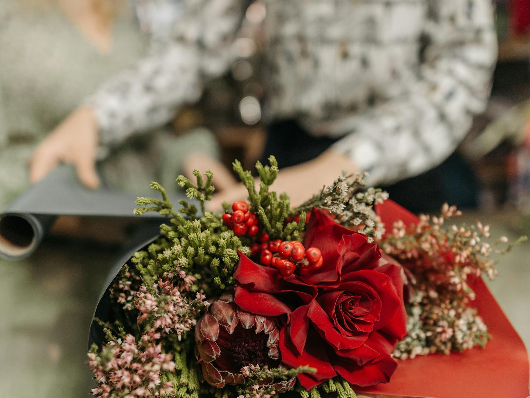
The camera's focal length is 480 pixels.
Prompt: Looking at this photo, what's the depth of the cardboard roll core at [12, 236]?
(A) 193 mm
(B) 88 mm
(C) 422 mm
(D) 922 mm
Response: (C)

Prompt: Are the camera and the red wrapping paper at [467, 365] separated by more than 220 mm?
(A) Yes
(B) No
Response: (A)

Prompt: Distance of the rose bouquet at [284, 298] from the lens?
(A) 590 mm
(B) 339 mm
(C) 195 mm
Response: (B)

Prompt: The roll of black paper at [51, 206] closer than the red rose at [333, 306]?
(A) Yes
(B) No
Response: (B)

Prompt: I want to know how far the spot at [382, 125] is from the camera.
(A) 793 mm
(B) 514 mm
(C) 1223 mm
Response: (B)

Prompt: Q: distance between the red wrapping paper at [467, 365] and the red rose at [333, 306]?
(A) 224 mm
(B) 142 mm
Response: (B)

